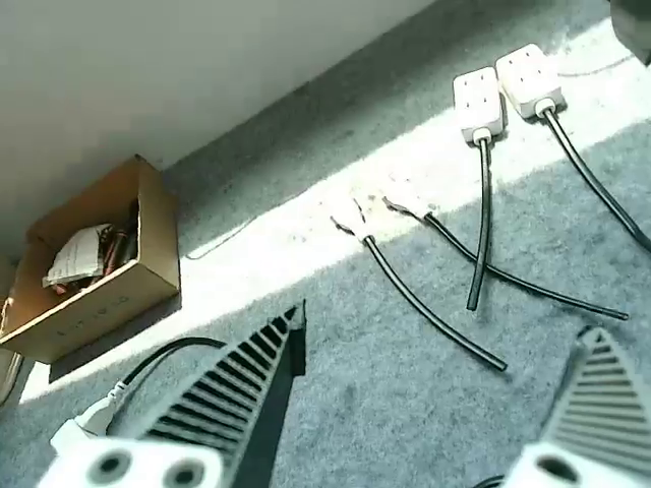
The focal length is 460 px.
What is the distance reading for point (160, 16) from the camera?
0.405m

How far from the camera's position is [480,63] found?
370mm

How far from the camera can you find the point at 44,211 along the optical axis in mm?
524

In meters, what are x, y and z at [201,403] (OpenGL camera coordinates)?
(-0.024, -0.031, -0.089)

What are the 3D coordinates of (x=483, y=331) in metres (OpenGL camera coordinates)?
(0.088, -0.048, -0.256)

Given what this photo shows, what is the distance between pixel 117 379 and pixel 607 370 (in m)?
0.364

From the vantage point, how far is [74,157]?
0.483 meters

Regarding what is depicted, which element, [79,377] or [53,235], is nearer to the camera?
[79,377]

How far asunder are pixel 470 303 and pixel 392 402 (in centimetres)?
7.0

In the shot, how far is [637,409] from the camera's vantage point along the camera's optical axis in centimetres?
8.2

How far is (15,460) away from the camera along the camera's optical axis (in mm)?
370

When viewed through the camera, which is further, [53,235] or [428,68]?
[53,235]

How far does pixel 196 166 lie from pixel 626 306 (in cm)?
40.0

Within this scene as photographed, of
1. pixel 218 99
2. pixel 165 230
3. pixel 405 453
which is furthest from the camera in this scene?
pixel 218 99

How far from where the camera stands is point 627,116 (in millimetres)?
286

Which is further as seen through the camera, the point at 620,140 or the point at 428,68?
the point at 428,68

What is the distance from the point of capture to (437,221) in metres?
0.303

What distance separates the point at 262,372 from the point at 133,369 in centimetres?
29.8

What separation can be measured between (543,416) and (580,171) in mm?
148

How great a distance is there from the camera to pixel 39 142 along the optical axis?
1.523ft

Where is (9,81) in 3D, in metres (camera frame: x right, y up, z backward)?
(-0.287, 0.148, -0.416)

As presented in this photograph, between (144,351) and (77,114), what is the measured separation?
248mm

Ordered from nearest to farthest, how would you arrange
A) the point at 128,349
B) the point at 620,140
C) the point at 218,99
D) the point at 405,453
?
the point at 405,453 < the point at 620,140 < the point at 128,349 < the point at 218,99
